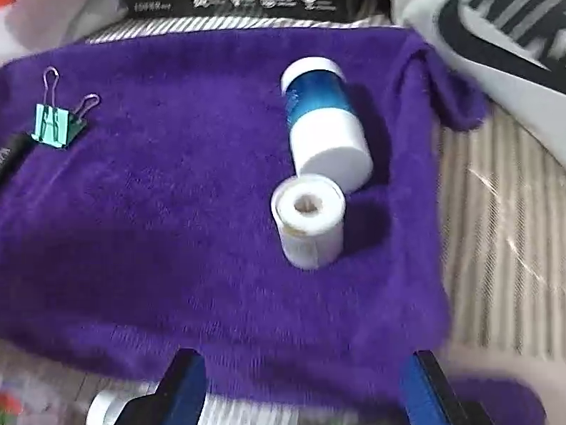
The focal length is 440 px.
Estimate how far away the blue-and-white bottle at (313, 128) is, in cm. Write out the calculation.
Physical size ≈ 3.3 cm
Edges: (289, 135), (357, 116)
Size in the image = √((357 − 289)² + (135 − 116)²) = 71 px
Distance from the camera = focal length × physical size / size in the image = 440 × 3.3 / 71 = 20.5 cm
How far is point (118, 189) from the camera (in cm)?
23.4
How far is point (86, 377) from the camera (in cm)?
18.1
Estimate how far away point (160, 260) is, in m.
0.206
